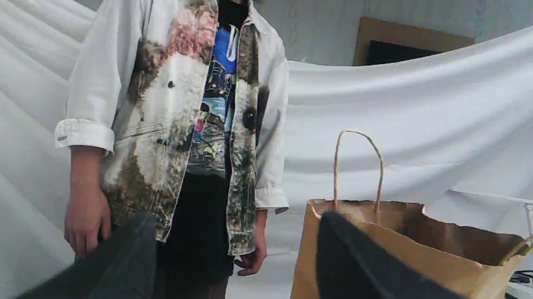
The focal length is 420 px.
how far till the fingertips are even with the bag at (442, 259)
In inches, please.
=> roughly 7.1 in
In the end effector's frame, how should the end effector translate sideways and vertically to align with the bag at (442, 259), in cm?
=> 16.8 cm right / 13.5 cm down
